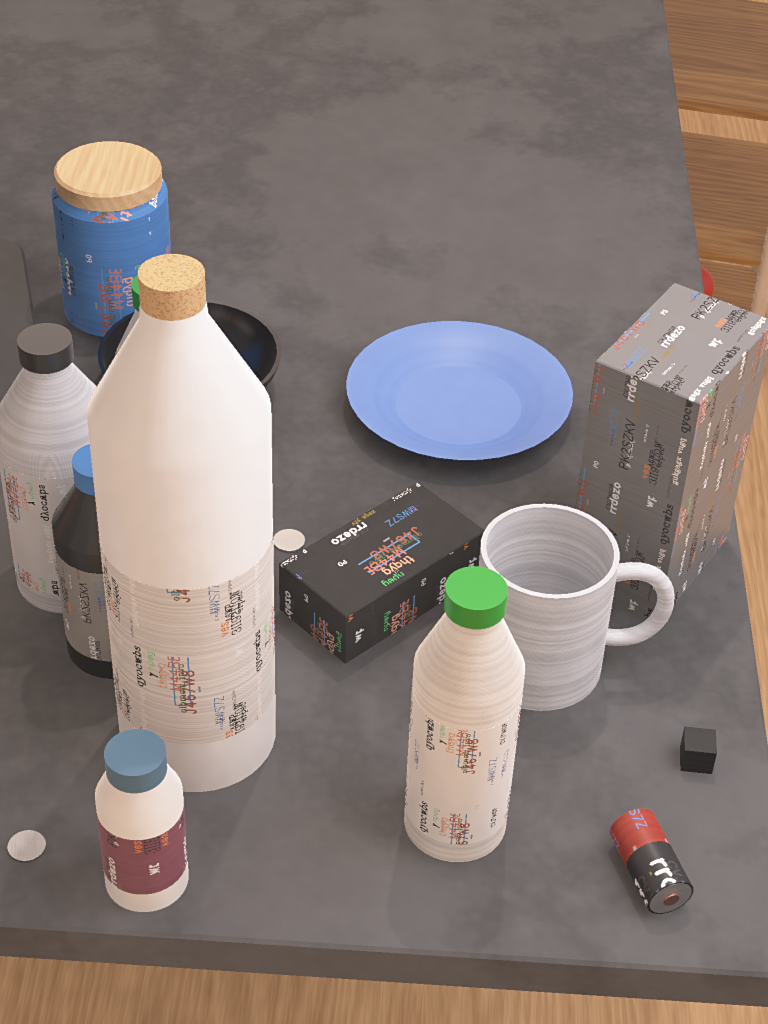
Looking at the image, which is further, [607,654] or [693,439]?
[607,654]

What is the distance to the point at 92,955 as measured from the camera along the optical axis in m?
0.909

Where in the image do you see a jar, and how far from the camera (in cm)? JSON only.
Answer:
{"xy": [107, 228], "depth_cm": 120.4}

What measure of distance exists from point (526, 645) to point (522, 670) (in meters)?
0.116

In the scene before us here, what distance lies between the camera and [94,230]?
1.206m

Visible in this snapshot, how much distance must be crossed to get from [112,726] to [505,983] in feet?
0.869

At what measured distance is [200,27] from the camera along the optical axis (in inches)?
64.71

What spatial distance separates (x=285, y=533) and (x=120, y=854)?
11.78 inches

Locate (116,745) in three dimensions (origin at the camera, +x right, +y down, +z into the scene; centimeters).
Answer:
(-13.0, 11.4, 85.7)

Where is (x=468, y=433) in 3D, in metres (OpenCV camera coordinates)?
(0.058, -0.054, 1.199)

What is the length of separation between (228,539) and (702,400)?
282 millimetres

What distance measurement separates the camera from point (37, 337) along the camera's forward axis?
0.970 meters

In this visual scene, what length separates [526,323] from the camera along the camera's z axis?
1304 millimetres

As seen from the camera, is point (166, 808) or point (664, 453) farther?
point (664, 453)

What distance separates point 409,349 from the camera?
125.4cm

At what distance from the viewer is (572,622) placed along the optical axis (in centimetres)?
97.1

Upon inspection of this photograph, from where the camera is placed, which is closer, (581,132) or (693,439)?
(693,439)

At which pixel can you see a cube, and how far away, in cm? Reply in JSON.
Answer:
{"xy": [698, 750], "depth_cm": 97.5}

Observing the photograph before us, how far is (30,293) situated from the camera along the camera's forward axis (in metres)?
1.299
